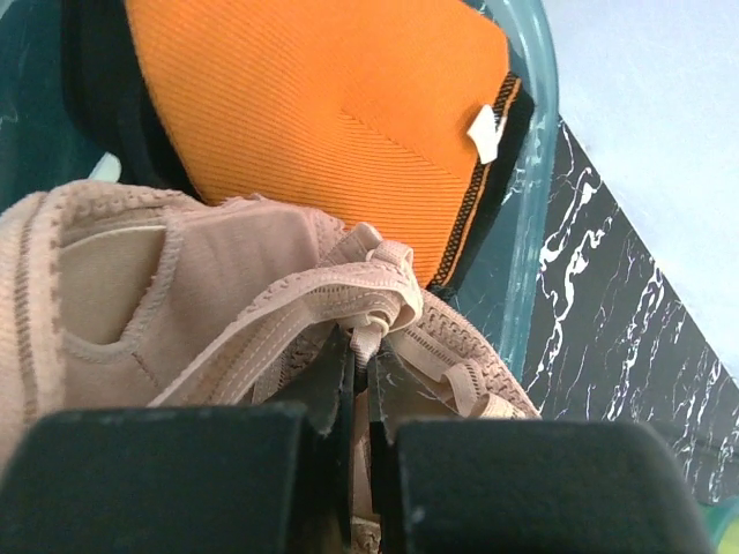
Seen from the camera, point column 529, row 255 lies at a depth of 22.8 centimeters.
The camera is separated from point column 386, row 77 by 16.3 centimeters.
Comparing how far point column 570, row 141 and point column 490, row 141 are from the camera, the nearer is point column 490, row 141.
